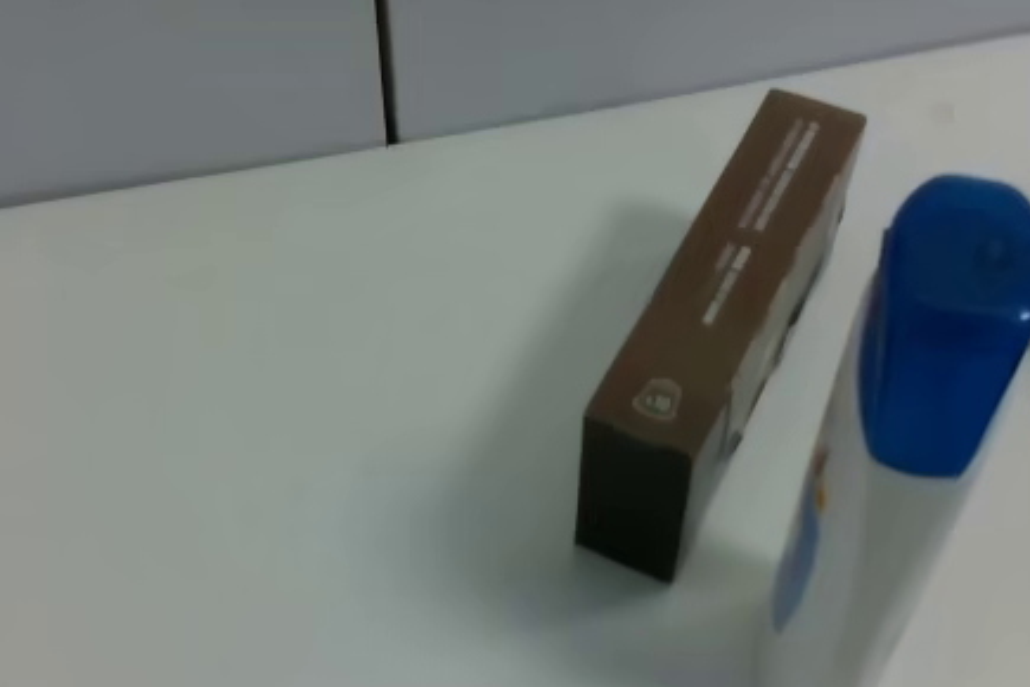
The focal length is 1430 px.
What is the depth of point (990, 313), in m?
0.286
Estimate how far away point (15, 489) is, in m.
0.444
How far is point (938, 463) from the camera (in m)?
0.302
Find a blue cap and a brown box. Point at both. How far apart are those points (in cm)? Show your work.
Blue cap: pixel (962, 278), depth ≈ 29.0 cm
Brown box: pixel (673, 403), depth ≈ 39.0 cm
Offset across the image ≈ 5.3 cm
Depth offset = 39.0 - 29.0 = 10.0 cm
Distance = √(offset across the image² + depth offset²) = √(5.3² + 10.0²) = 11.3 cm
